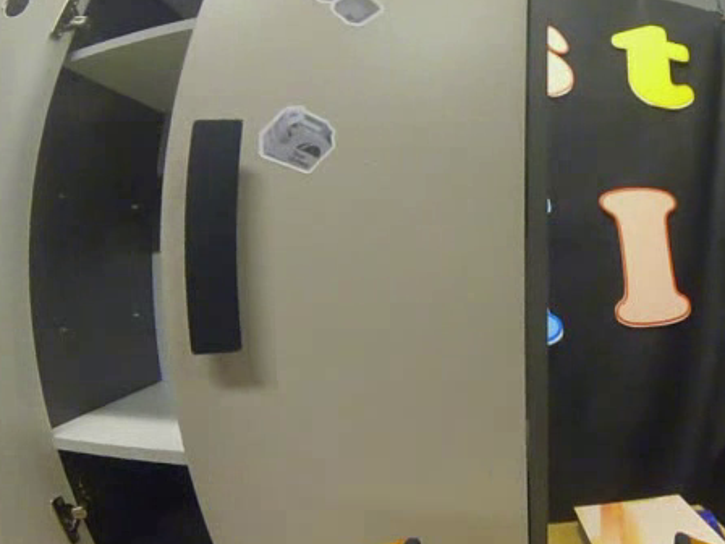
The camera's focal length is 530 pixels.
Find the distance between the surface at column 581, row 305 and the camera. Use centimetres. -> It's about 85.1 centimeters away.
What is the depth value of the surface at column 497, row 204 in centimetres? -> The surface at column 497, row 204 sits about 36.6 centimeters away.
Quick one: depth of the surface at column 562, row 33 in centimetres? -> About 94.9 centimeters.
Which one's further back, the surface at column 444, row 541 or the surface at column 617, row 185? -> It would be the surface at column 617, row 185.
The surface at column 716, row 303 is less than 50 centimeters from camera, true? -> No
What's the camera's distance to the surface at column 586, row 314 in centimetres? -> I'd estimate 84.9 centimeters.
